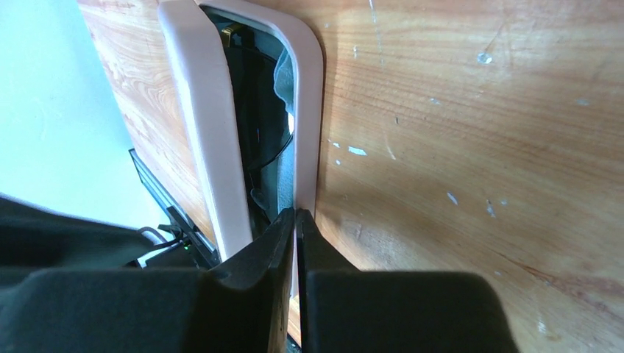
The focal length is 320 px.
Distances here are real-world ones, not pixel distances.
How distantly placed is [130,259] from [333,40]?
139 millimetres

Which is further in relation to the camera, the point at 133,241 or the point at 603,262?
the point at 133,241

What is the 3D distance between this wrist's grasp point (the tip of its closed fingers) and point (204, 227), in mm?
256

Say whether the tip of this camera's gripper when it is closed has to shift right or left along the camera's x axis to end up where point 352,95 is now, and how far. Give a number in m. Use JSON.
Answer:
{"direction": "right", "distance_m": 0.021}

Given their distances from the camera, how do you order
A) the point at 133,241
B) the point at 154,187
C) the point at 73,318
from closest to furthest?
the point at 73,318
the point at 133,241
the point at 154,187

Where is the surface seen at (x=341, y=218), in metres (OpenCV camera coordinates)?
(0.014, 0.020, 0.143)

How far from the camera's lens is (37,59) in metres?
0.467

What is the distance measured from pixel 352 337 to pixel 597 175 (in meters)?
0.067

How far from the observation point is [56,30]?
464 mm

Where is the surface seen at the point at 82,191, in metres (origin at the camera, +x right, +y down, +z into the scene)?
(-0.428, 0.032, 0.591)

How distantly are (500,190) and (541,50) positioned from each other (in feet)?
0.112

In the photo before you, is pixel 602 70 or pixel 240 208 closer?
pixel 602 70

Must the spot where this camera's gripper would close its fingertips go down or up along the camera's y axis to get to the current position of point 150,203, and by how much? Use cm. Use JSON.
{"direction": "down", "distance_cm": 4.3}

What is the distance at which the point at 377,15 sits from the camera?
8.9 cm

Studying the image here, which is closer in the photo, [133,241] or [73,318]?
[73,318]

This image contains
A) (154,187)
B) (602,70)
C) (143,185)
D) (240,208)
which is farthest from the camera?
(143,185)

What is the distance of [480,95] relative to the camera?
7.6cm

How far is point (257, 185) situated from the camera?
6.25 inches

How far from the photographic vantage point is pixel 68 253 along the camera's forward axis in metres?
0.145

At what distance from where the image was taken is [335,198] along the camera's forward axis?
0.462 feet

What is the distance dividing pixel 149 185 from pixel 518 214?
61.7 cm

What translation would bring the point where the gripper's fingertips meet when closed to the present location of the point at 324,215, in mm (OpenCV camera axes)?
(13, 0, 4)

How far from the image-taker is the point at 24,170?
52.0cm

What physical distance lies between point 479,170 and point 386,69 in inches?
1.53

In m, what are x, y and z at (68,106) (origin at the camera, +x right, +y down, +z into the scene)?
(-0.396, -0.113, 0.516)

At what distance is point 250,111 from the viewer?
0.146 meters
